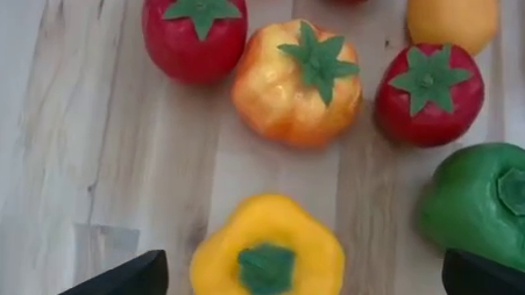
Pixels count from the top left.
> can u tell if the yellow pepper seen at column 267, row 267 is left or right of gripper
Looks like left.
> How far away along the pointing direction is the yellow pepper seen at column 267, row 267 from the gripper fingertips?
The yellow pepper seen at column 267, row 267 is 6.0 cm ahead.
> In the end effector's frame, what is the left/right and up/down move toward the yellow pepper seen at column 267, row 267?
It's 1.2 cm to the left and 3.3 cm down.
